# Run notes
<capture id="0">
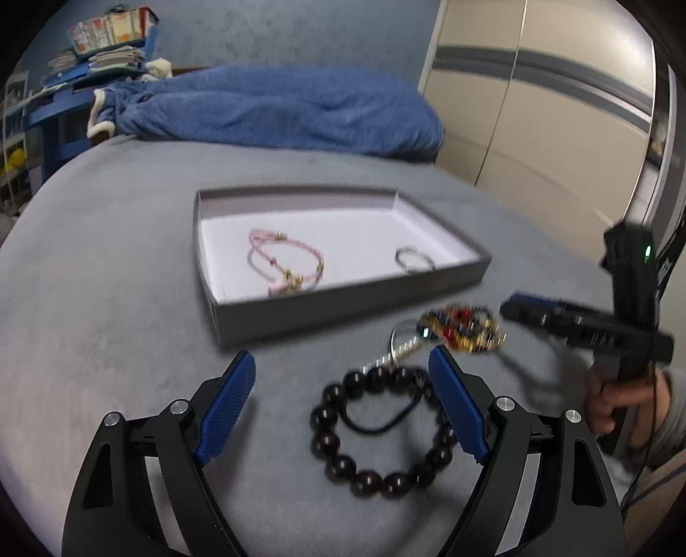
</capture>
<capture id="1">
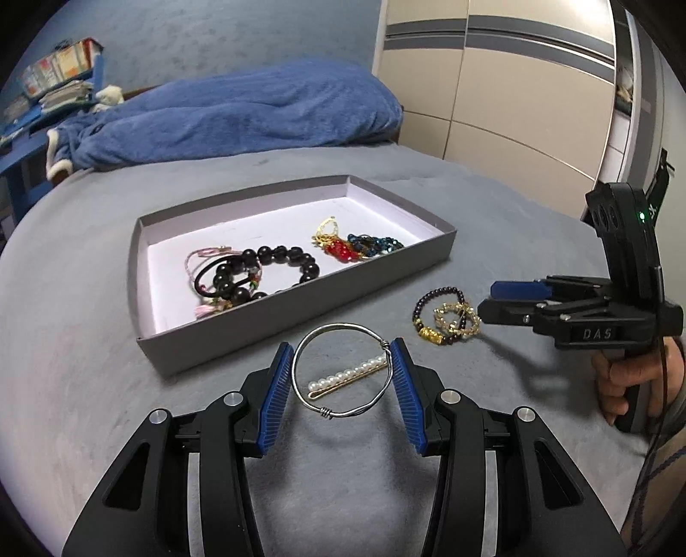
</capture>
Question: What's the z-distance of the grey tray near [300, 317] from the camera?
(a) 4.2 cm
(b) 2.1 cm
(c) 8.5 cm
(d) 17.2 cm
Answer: d

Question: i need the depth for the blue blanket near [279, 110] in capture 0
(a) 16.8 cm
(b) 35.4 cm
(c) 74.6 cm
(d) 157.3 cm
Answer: c

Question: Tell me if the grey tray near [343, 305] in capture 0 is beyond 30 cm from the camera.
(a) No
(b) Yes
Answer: a

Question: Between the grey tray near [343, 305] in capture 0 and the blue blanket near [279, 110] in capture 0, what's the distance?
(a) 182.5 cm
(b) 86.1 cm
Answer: b

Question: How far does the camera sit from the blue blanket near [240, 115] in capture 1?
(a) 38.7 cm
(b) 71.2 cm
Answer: b

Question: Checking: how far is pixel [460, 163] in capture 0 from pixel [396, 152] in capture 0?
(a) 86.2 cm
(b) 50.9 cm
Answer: a

